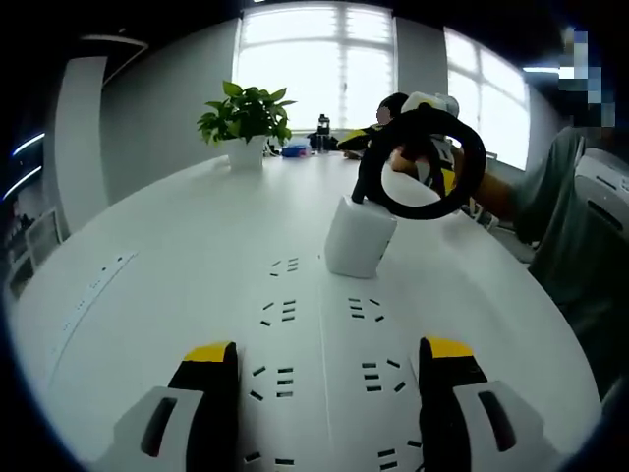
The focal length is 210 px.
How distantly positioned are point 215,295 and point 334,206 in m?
0.249

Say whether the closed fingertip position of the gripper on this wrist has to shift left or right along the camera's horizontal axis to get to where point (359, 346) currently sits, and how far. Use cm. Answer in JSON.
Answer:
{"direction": "right", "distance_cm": 2.1}

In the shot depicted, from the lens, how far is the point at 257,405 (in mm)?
66

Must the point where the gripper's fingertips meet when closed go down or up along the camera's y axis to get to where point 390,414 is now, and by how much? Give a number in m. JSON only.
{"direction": "down", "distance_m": 0.018}

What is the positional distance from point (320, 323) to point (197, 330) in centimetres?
10.0

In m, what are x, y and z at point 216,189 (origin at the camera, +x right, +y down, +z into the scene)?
(-0.266, -0.144, 0.459)

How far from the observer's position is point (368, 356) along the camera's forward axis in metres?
0.089

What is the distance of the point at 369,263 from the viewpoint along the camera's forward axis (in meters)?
0.141

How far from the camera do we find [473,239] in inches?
10.63

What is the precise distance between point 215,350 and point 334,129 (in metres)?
2.247

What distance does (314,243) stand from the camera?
244mm

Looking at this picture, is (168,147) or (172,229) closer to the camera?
(172,229)

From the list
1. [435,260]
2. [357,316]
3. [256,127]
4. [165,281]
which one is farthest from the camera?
[256,127]

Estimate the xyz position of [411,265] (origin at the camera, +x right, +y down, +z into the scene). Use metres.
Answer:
(0.095, 0.021, 0.210)

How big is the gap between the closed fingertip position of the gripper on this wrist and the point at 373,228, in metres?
0.071

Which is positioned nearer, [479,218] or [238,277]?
[238,277]

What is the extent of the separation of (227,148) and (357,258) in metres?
0.732

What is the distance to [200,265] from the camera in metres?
0.198

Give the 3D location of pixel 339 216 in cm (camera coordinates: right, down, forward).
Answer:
(1.1, -2.0, 13.6)

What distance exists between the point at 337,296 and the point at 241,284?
0.320ft

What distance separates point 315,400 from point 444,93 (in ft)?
9.119

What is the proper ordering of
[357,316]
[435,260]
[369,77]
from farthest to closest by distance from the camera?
[369,77] > [435,260] > [357,316]

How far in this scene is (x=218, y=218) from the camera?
0.302 metres

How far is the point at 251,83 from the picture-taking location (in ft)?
5.291

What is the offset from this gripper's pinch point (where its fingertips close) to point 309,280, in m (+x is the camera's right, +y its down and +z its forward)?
(-0.007, -0.027, 0.020)

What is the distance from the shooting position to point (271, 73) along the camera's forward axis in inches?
62.01

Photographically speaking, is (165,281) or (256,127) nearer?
(165,281)
